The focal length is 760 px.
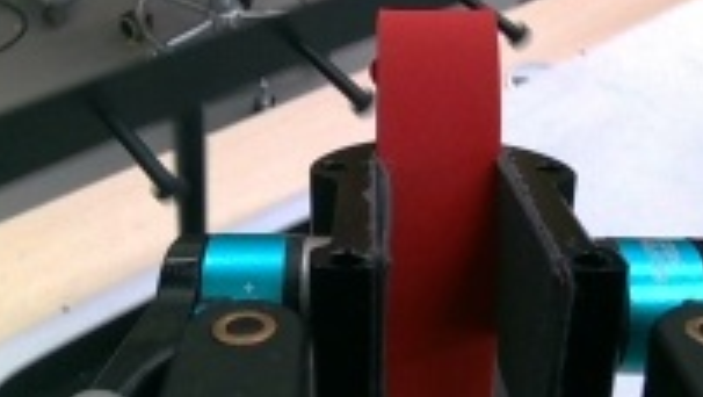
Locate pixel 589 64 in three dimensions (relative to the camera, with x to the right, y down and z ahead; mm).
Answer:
(176, -99, 553)

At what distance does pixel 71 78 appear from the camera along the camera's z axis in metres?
1.409

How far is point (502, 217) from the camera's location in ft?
0.326

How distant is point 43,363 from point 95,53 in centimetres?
123.8

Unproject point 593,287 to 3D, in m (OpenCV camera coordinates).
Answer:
(0.024, 0.009, 0.076)

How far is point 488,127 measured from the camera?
103mm

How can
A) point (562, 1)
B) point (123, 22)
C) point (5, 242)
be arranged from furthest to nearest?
point (123, 22) > point (562, 1) > point (5, 242)

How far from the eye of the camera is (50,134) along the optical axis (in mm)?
210

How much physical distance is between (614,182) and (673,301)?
419 mm

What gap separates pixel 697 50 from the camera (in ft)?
1.905

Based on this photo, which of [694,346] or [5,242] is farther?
[5,242]

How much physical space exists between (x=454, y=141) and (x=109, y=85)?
0.141 metres

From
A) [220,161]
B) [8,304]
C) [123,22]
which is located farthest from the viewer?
[123,22]

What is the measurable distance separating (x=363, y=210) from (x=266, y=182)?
1.267 feet

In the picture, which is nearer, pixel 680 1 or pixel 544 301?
pixel 544 301

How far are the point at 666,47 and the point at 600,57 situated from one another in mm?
62

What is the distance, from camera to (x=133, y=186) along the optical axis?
45.8cm

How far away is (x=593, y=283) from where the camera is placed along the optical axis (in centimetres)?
7.6

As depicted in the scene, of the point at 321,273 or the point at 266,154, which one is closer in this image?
the point at 321,273

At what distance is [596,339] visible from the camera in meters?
0.077

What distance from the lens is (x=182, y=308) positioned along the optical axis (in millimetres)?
81

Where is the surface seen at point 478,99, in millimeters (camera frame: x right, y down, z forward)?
(17, -14, 103)

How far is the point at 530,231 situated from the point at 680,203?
42.7cm
